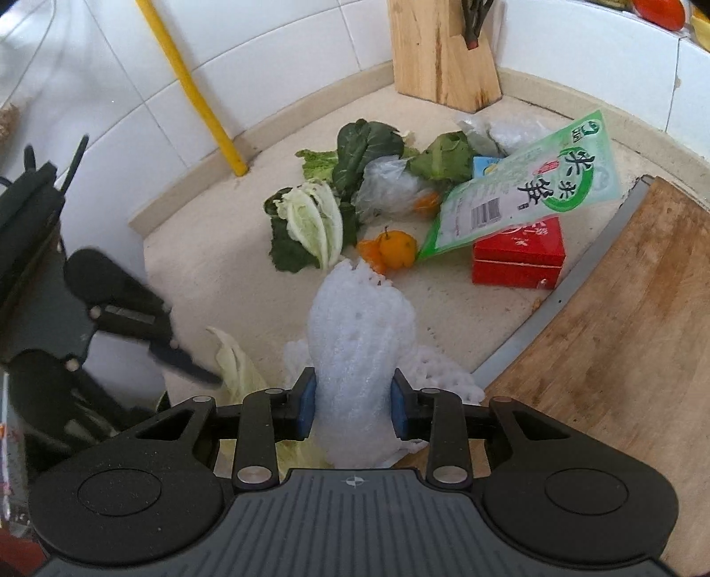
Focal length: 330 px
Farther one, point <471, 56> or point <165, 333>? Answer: point <471, 56>
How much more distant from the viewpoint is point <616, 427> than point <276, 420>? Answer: 4.2 cm
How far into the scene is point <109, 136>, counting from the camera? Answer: 31.6 cm
